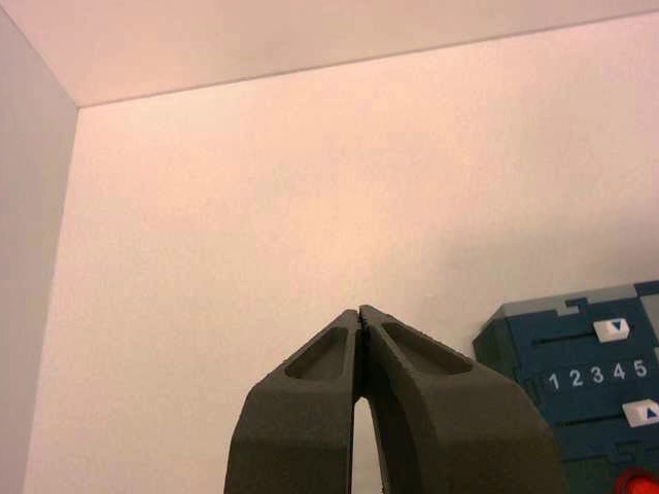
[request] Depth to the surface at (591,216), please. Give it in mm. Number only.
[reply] 449
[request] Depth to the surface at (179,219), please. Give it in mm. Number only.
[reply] 487
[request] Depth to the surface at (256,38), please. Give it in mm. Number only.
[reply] 515
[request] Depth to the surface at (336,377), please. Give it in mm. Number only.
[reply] 90
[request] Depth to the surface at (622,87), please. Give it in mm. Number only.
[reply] 509
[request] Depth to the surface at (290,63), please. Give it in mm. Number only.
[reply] 549
